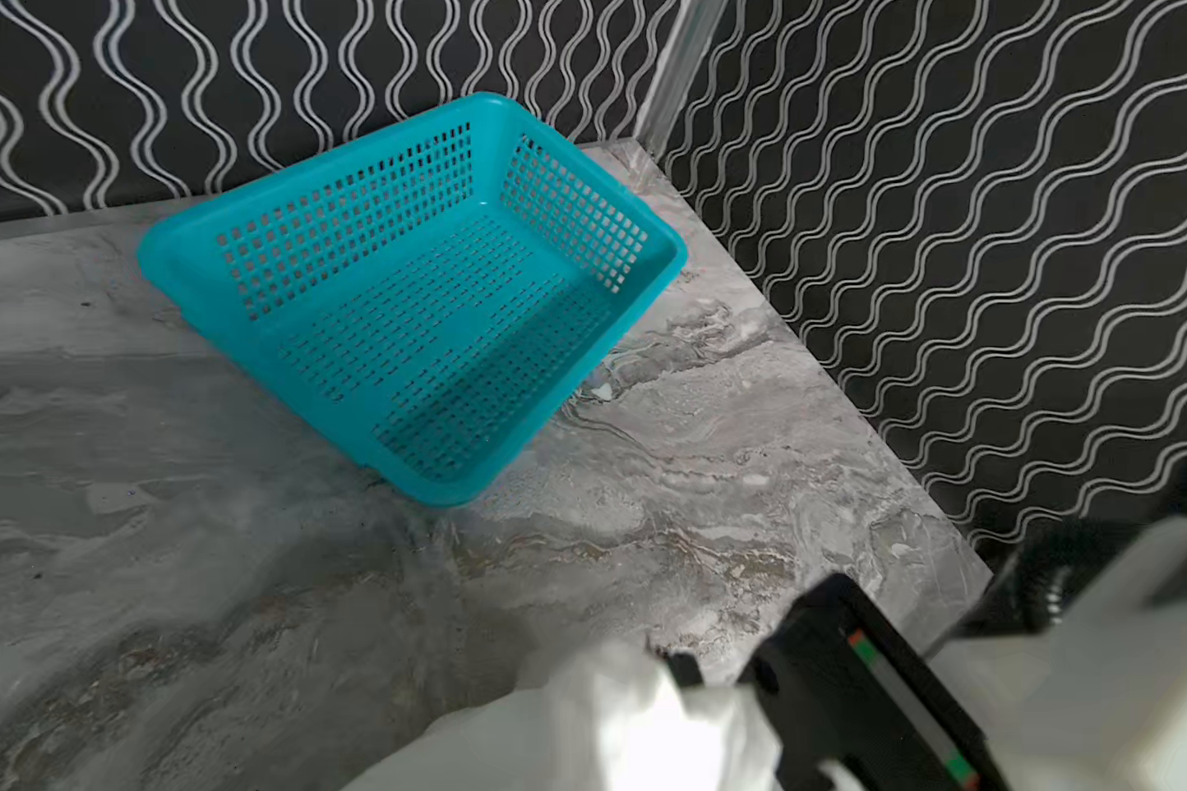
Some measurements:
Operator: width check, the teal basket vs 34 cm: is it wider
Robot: No
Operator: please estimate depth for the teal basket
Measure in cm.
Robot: ~52.9 cm
